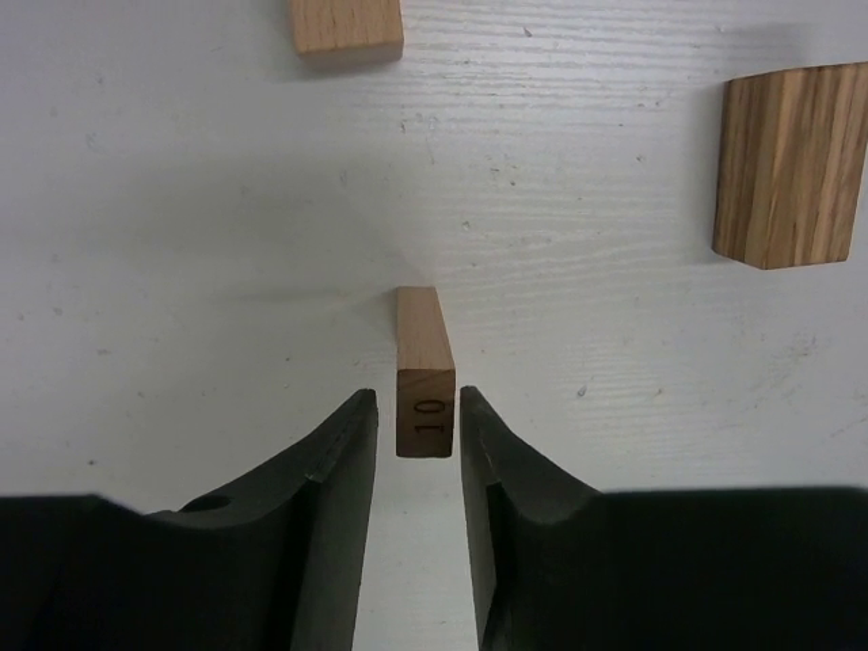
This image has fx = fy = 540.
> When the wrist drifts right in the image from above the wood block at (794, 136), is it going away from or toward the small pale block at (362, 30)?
away from
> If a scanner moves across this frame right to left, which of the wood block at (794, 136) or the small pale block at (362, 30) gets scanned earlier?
the wood block
